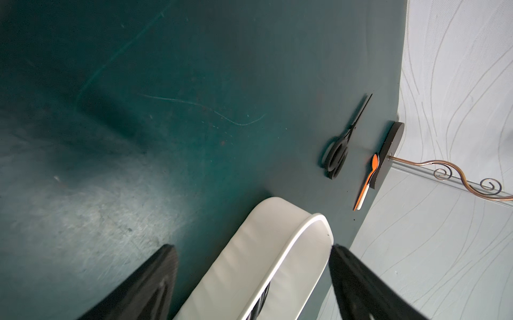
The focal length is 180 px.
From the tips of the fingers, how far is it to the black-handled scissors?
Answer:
272 mm, roughly.
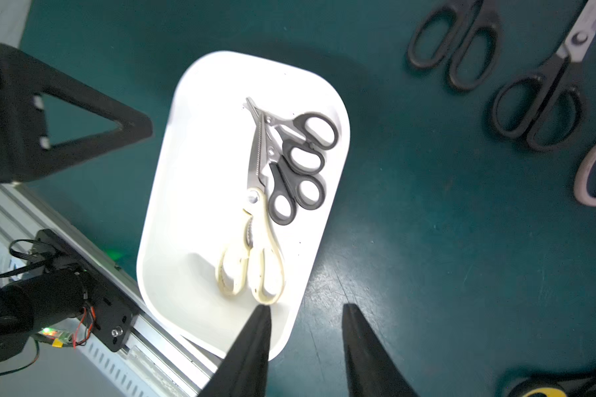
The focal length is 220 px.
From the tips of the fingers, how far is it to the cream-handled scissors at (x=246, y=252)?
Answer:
171 mm, roughly.
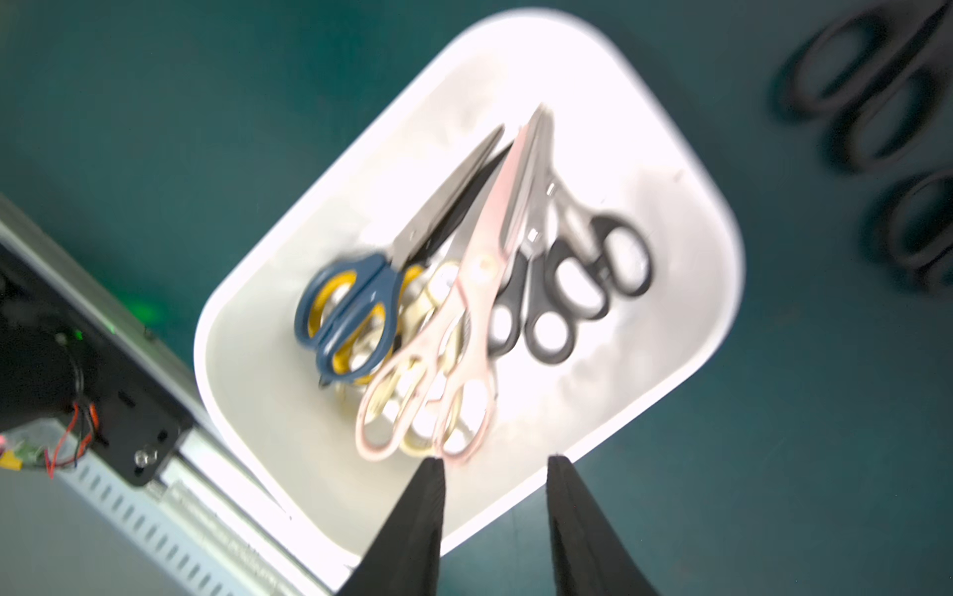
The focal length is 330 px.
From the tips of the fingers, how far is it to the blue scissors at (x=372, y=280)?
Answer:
136 mm, roughly.
